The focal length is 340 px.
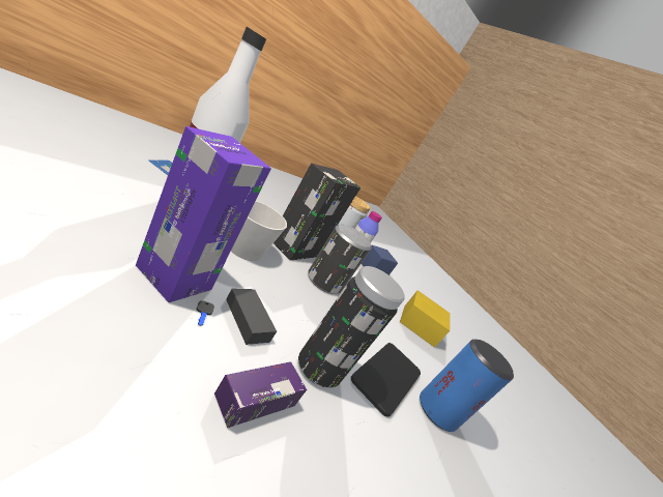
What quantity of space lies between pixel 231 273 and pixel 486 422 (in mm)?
462

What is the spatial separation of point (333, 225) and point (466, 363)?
1.121 ft

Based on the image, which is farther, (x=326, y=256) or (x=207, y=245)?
(x=326, y=256)

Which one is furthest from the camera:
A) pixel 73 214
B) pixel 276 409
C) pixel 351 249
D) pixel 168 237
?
pixel 351 249

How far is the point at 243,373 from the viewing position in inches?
13.12

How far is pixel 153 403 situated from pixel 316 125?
91.5cm

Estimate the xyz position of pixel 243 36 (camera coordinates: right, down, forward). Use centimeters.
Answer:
(-12.0, -28.9, 46.0)

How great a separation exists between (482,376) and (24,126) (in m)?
0.78

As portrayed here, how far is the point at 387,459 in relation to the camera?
378 mm

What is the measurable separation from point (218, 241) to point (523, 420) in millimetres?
604

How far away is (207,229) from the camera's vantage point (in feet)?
1.19

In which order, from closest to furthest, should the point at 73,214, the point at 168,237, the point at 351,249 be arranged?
the point at 168,237 → the point at 73,214 → the point at 351,249

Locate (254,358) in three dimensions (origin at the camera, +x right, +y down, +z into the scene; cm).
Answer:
(-9.1, 13.0, 39.6)

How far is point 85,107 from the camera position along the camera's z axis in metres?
0.71

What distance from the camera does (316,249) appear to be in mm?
676

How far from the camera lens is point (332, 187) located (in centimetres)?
57.0

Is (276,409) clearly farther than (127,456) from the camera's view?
Yes

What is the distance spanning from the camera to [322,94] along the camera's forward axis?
99.1 cm

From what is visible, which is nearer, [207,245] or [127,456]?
[127,456]

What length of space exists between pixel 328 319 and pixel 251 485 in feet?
0.56

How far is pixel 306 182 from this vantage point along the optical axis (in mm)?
600

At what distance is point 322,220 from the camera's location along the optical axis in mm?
617

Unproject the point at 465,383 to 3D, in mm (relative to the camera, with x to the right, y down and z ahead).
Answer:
(174, 175, 436)
